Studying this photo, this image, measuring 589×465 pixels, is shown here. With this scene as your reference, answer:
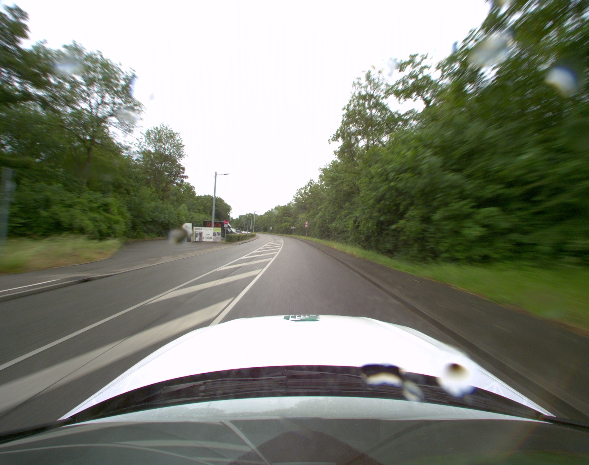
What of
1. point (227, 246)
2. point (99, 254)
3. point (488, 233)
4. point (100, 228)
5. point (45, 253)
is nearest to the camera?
point (488, 233)

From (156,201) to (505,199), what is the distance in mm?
42254

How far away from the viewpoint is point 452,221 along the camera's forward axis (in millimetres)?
6896

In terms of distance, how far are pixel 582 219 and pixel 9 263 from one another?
56.6 feet

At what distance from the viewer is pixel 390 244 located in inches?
481

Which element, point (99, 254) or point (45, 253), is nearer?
point (45, 253)

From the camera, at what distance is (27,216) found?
15216 millimetres

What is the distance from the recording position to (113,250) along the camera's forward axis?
1610 cm

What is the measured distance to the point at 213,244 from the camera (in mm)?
25603

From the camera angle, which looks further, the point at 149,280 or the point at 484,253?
the point at 149,280

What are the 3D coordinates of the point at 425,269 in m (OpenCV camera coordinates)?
(3.85, 1.16, 6.72)

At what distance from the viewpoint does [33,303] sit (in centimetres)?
489

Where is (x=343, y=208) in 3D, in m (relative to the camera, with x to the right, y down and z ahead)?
(5.84, -3.00, 29.02)

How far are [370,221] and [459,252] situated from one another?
679cm

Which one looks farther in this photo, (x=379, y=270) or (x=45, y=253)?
(x=45, y=253)

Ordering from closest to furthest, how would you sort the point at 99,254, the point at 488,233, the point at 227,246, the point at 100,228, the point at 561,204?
the point at 561,204 < the point at 488,233 < the point at 99,254 < the point at 100,228 < the point at 227,246

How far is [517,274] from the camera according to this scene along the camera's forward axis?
522cm

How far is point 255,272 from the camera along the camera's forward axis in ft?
28.2

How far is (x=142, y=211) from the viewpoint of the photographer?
29.1 m

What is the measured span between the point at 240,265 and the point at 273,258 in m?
2.81

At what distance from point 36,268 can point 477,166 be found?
52.0ft

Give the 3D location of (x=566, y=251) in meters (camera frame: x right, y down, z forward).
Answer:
(6.46, 0.49, 5.32)

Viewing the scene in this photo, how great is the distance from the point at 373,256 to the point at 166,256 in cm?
1240
